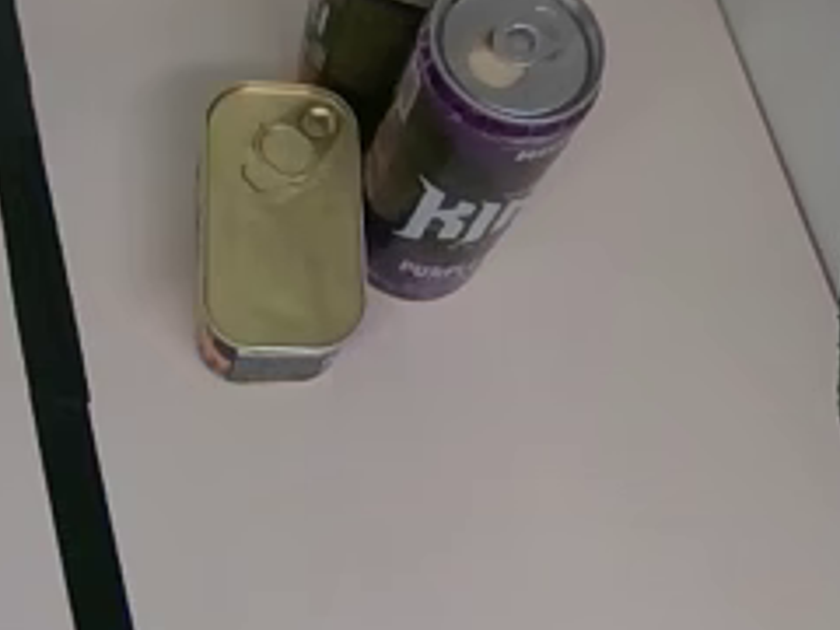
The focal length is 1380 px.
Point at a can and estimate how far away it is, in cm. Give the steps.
Location: (509, 68)
Opposite edges: (400, 88), (537, 179)
Apparent size = sqrt((537 - 400)^2 + (179 - 88)^2) = 164 px
Real size: about 5.0 cm
Depth = focal length * real size / apparent size = 1380 * 5.0 / 164 = 42.1 cm
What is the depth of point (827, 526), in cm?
53.3
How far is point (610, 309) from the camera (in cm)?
55.0
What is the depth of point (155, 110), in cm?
53.7
